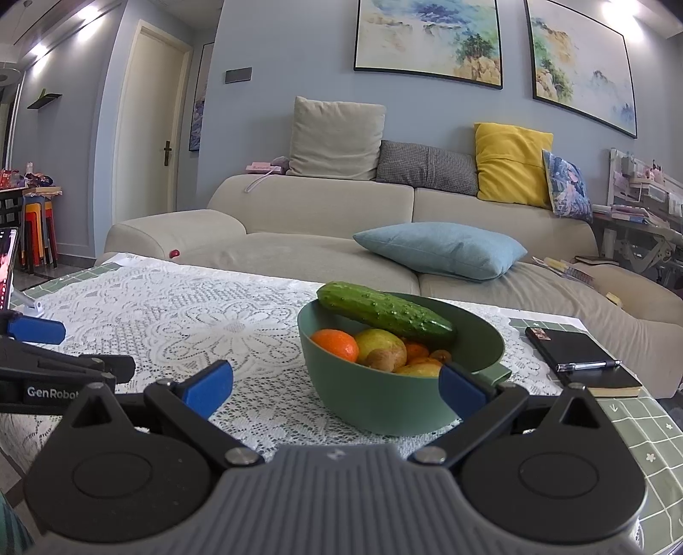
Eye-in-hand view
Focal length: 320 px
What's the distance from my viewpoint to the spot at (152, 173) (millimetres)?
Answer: 2524 millimetres
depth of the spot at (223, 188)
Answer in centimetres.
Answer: 149.4 centimetres
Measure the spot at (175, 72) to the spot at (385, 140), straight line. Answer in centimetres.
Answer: 252.0 centimetres
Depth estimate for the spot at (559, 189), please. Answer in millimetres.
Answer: 1191 millimetres
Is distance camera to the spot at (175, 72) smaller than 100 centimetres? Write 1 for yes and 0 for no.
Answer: 0
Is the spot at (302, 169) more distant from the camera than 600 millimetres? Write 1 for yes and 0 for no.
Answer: 1
